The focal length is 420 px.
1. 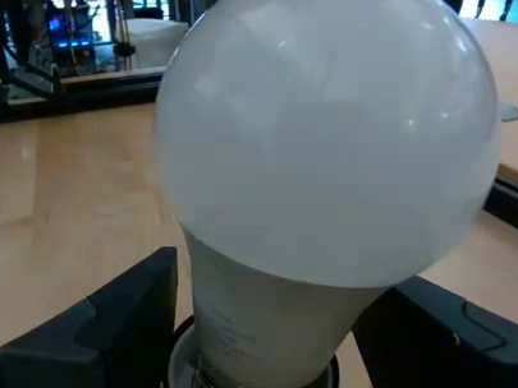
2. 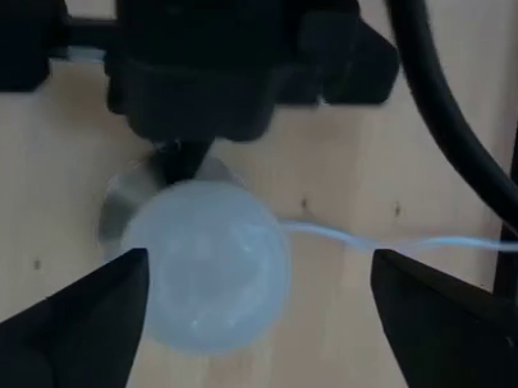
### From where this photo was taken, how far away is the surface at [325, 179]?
Close to 28.9 centimeters.

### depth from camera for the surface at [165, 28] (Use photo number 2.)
The camera is 11.0 centimeters from the surface at [165, 28].

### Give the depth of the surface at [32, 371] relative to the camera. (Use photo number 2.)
Close to 5.1 centimeters.

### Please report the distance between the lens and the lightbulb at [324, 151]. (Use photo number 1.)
About 5.4 centimeters.

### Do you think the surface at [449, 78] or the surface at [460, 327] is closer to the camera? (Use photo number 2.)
Pretty sure it's the surface at [460, 327].

